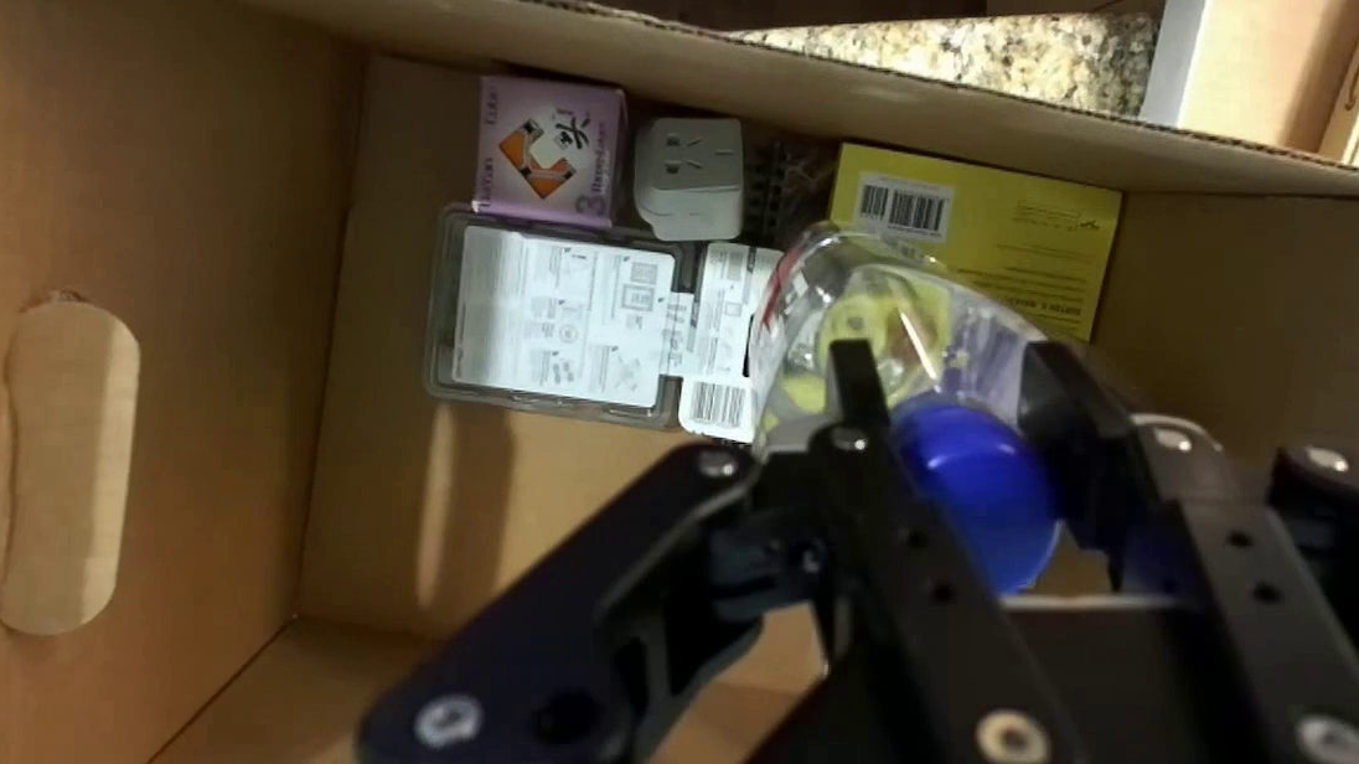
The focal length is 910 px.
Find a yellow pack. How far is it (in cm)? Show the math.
Pixel: (1043, 230)
Endpoints: (830, 201), (1106, 268)
Apparent span = sqrt((1106 - 830)**2 + (268 - 201)**2) = 284 px
Real span ~ 13.9 cm
Distance from the camera = focal length * real span / apparent span = 910 * 13.9 / 284 = 44.5 cm
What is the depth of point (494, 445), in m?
0.48
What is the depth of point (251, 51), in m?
0.35
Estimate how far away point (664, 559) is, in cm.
10.1
